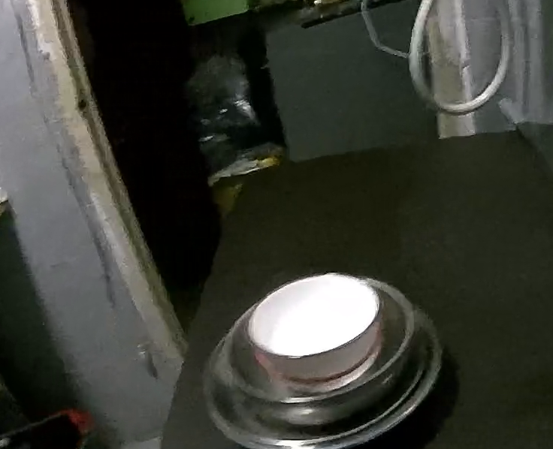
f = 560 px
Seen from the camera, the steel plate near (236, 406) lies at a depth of 36.6 cm.
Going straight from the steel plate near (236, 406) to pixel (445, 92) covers 83.8 cm.
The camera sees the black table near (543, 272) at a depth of 45.5 cm.
